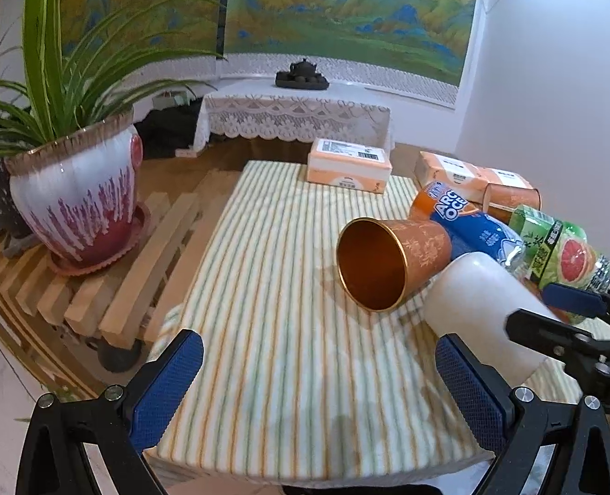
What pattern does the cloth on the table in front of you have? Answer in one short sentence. The cloth has a pattern of stripes.
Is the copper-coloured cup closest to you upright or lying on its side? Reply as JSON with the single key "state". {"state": "lying on its side"}
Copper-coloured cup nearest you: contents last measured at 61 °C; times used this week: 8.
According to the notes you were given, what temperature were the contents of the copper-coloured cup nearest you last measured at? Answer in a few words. 61 °C
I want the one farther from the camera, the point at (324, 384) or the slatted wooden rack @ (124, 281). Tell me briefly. It's the slatted wooden rack @ (124, 281).
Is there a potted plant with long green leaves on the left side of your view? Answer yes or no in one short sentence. Yes, there is a potted plant with long green leaves on the left.
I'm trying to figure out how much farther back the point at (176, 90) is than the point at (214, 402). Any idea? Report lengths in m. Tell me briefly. 1.29 m.
